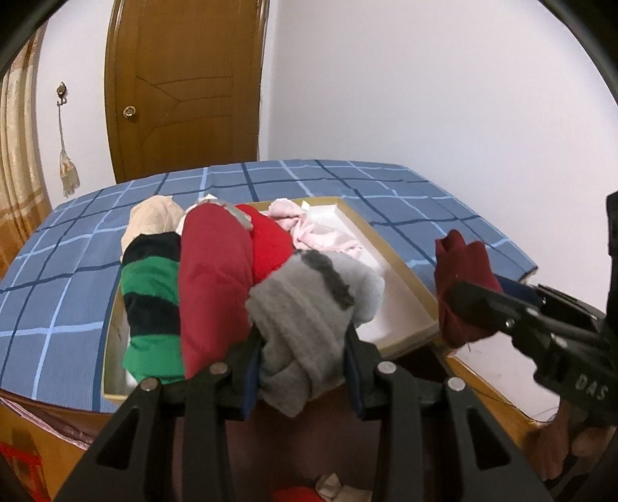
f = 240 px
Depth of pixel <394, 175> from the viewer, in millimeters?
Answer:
624 mm
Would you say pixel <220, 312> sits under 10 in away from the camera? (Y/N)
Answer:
Y
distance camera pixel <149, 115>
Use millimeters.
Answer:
833 mm
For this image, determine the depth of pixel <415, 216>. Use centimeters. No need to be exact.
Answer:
42 cm
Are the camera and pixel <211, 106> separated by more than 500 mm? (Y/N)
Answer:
Y
